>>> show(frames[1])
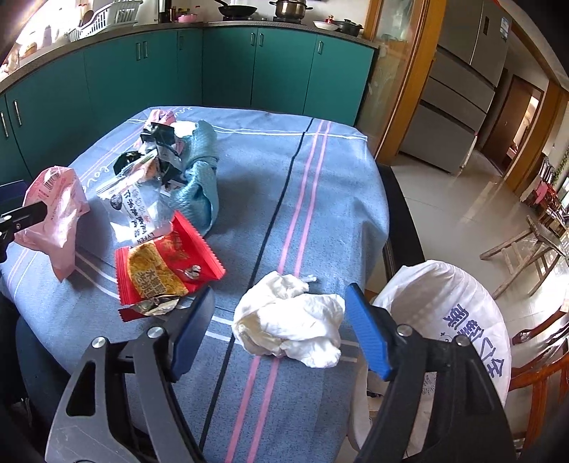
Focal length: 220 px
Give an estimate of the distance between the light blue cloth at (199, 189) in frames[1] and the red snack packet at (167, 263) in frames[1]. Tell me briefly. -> Close to 7.4 centimeters.
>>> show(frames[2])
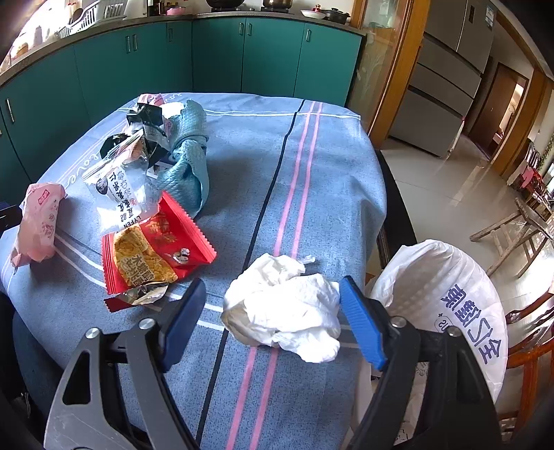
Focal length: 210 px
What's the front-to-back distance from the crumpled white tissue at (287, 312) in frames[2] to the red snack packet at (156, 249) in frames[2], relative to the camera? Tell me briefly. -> 3.3 centimeters farther.
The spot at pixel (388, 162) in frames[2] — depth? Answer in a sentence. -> It's about 123.9 centimeters away.
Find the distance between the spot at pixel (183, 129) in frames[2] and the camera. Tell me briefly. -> About 17.7 centimeters.
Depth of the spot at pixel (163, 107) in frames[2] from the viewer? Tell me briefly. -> Looks like 19.2 centimeters.
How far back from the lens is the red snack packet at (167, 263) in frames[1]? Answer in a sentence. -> The camera is 14.8 centimeters from the red snack packet at (167, 263) in frames[1].
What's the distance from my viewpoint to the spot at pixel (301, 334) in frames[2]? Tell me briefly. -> Roughly 9.8 centimeters from the viewpoint.
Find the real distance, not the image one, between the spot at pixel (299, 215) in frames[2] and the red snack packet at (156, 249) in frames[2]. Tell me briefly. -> Somewhere around 12.5 centimeters.
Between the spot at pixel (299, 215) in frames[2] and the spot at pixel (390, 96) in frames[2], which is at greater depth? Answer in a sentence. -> The spot at pixel (390, 96) in frames[2] is the more distant one.
